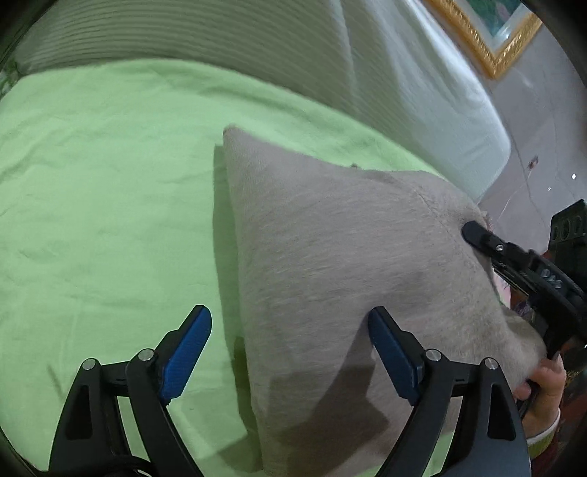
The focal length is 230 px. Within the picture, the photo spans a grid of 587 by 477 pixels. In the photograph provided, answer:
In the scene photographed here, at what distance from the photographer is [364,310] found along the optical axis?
12.5 cm

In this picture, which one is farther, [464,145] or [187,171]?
[464,145]

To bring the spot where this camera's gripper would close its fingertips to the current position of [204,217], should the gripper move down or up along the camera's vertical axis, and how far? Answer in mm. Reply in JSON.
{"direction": "up", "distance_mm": 59}

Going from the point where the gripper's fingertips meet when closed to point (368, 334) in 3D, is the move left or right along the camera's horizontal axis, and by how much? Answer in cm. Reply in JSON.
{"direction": "right", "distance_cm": 4.6}

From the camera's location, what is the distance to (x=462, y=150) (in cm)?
42.4

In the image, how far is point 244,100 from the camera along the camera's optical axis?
260 mm

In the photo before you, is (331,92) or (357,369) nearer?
(357,369)

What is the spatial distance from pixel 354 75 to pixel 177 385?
0.407 m

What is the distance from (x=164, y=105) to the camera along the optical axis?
0.666 ft

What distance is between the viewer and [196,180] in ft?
0.670

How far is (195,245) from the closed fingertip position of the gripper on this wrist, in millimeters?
97

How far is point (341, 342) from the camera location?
117 millimetres

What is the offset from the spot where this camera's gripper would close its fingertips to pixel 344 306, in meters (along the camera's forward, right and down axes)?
(-0.004, 0.032, 0.002)

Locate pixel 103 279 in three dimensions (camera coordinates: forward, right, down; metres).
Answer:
(0.125, -0.140, 0.026)

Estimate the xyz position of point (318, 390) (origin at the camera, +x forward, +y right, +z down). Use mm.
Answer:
(108, 16, 82)

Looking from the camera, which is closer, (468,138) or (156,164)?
(156,164)

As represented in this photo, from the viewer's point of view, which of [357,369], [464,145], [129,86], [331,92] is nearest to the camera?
[357,369]

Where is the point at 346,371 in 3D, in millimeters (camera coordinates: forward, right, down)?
(111, 32, 72)

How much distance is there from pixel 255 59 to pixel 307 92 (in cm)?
9.8

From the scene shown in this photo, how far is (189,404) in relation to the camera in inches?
4.69

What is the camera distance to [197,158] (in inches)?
8.36

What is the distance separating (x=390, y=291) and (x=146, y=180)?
219mm

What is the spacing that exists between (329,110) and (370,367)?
0.348 metres

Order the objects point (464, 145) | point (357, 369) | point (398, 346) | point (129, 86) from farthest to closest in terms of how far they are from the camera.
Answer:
point (464, 145)
point (129, 86)
point (357, 369)
point (398, 346)

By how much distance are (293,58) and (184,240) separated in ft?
0.927

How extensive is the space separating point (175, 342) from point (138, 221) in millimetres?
126

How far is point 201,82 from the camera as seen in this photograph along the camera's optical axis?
0.232 m
